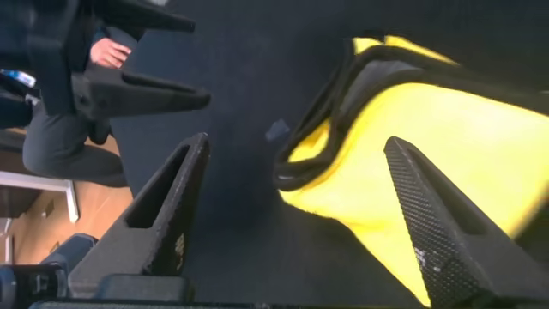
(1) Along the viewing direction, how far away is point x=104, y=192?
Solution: About 68.8 inches.
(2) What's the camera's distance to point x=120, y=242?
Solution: About 2.9 inches.
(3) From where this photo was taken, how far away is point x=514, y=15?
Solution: About 8.3 inches.
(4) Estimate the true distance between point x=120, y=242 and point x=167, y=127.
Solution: About 13.5 inches.
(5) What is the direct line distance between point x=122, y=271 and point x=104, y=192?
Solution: About 78.0 inches.
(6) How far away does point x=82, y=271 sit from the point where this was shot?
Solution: About 2.6 inches.
